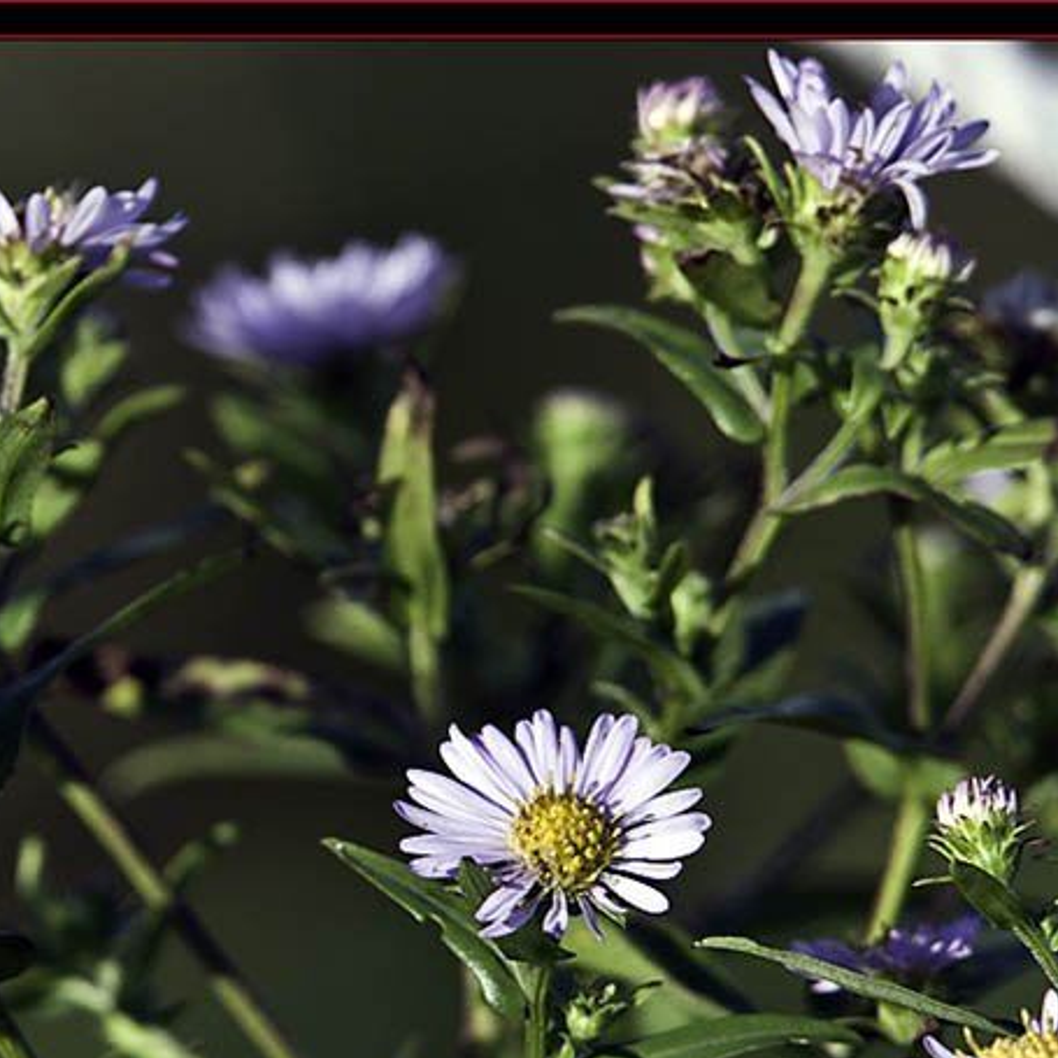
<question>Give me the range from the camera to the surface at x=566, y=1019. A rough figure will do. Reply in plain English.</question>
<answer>The range from the camera to the surface at x=566, y=1019 is 33 centimetres.</answer>
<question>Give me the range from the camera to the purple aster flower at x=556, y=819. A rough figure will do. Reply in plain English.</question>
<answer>The range from the camera to the purple aster flower at x=556, y=819 is 33 centimetres.</answer>
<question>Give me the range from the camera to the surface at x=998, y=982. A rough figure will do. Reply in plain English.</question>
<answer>The range from the camera to the surface at x=998, y=982 is 38 centimetres.</answer>
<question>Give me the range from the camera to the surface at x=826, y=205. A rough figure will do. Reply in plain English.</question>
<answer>The range from the camera to the surface at x=826, y=205 is 35 centimetres.</answer>
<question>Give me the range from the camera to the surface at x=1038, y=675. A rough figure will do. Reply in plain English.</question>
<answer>The range from the camera to the surface at x=1038, y=675 is 42 centimetres.</answer>
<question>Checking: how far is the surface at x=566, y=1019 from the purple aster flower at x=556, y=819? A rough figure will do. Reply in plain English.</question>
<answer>The surface at x=566, y=1019 and the purple aster flower at x=556, y=819 sit about 2 centimetres from each other.</answer>
